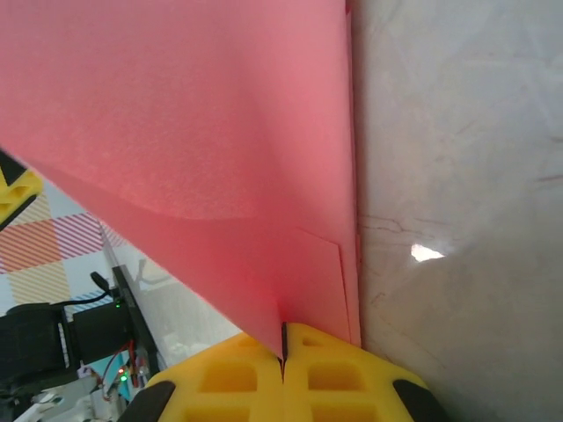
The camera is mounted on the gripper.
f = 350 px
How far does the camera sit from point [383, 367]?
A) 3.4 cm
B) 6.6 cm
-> B
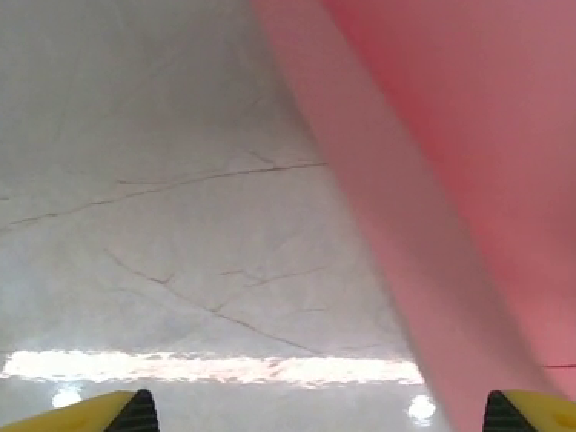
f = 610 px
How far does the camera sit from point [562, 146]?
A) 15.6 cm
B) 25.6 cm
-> A
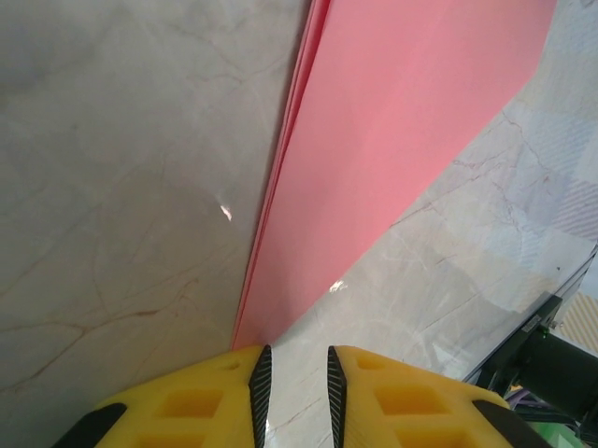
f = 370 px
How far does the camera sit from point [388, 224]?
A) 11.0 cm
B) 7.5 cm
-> A
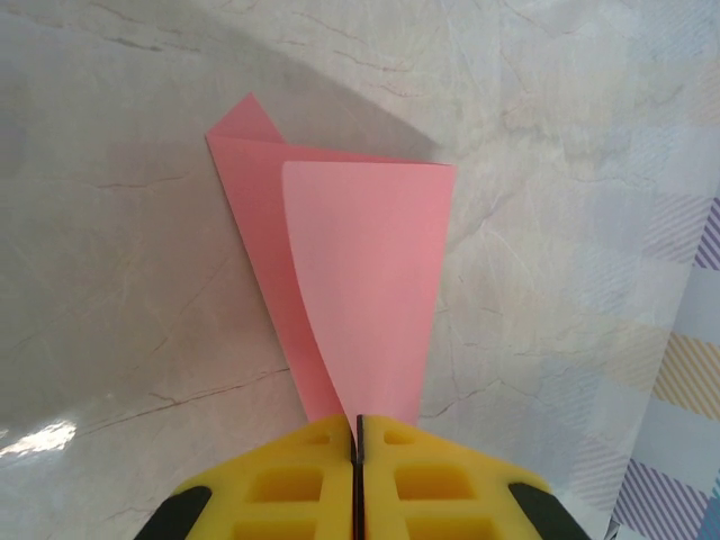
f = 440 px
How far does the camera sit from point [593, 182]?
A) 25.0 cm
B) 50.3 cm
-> A
